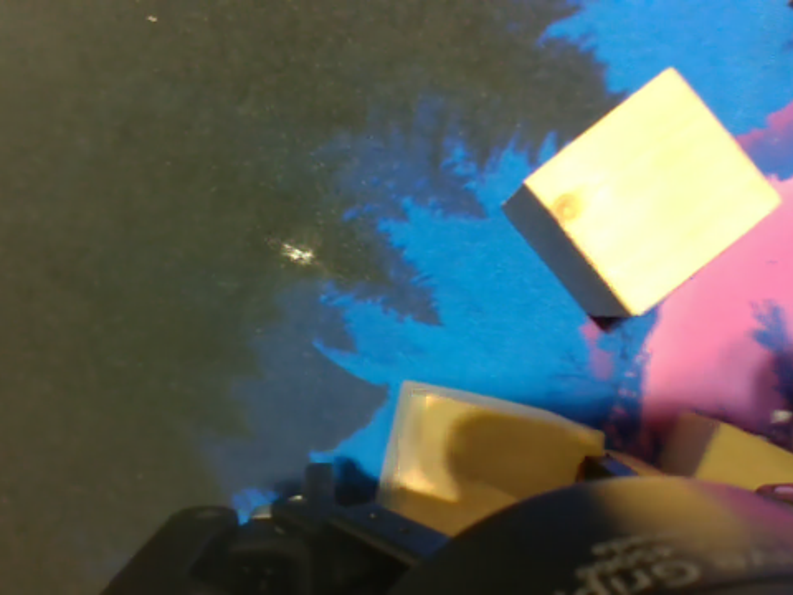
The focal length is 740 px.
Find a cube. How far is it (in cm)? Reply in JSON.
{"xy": [653, 190], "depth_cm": 20.7}
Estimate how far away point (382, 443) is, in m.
0.256
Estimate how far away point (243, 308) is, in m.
0.260
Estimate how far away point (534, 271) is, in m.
0.256
